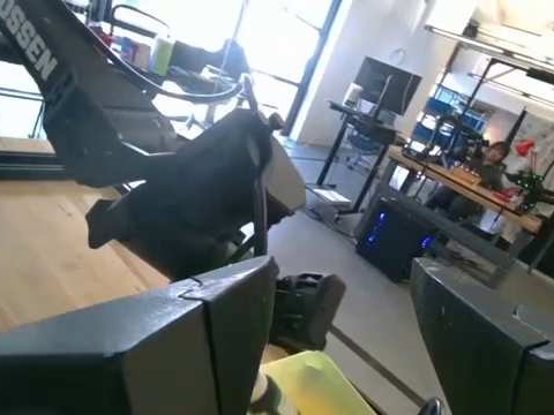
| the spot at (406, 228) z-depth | 275.7 centimeters |
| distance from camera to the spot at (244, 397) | 7.7 centimeters |
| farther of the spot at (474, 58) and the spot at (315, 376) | the spot at (474, 58) |
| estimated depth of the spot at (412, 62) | 489.4 centimeters |
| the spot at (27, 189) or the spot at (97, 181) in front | the spot at (97, 181) |
